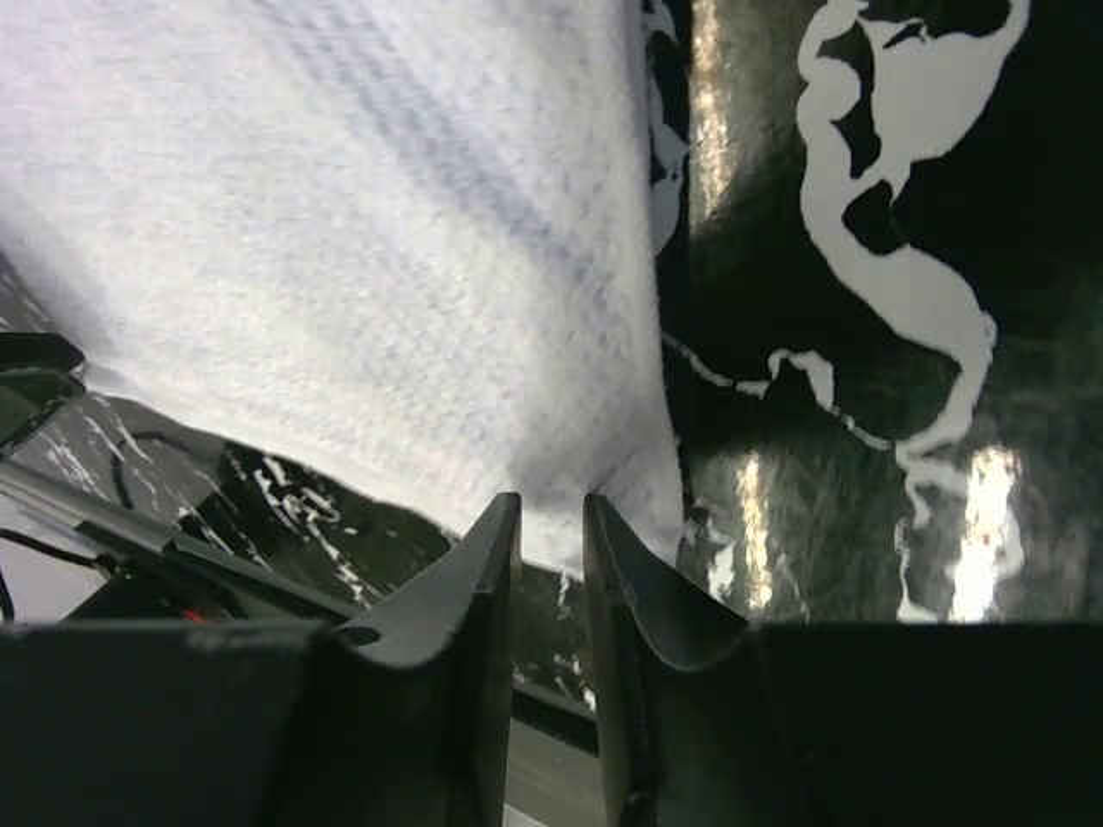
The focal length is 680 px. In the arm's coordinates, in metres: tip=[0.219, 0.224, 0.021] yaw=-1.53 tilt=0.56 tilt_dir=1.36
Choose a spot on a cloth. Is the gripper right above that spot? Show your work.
Cloth: at (338, 233)
Spot straight below the gripper: (563, 492)
Error right in the picture ≈ -0.054 m
Error up in the picture ≈ 0.049 m
Picture right, in the arm's axes = (cos(yaw), sin(yaw)) = (cos(-1.53), sin(-1.53)) = (0.041, -0.999)
Picture up, in the arm's axes = (-sin(yaw), cos(yaw)) = (0.999, 0.041)
Move = error right × picture right + error up × picture up = -0.054 × (0.041, -0.999) + 0.049 × (0.999, 0.041) = (0.047, 0.056) m
Goal = tip + move = (0.219, 0.224) + (0.047, 0.056) = (0.266, 0.280) m
Length of the move = √(0.047² + 0.056²) = 0.073 m
Lined up (within 0.02 m)? 0.073 ≥ 0.02, so no
